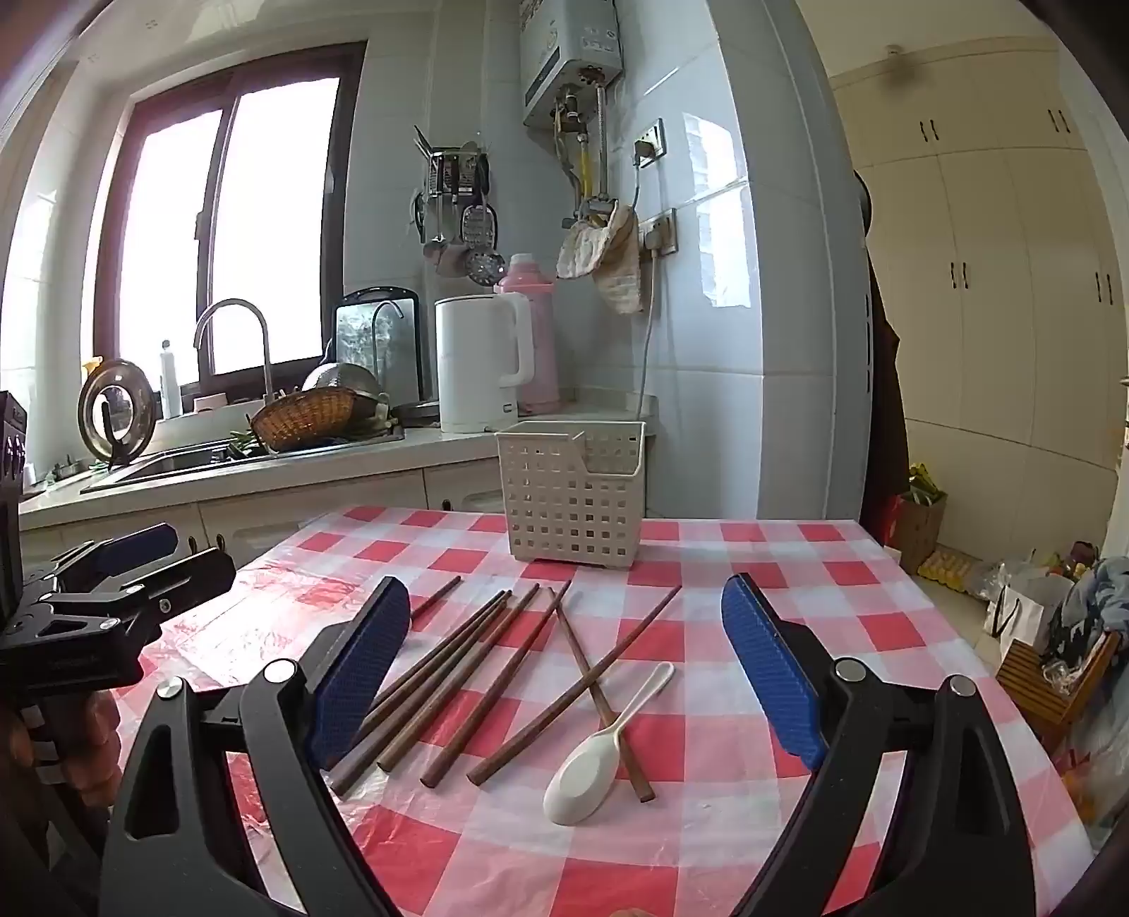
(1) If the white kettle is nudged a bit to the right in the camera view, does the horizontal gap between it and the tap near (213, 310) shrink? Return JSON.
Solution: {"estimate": "no"}
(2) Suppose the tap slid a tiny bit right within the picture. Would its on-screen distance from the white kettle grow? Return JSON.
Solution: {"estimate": "no"}
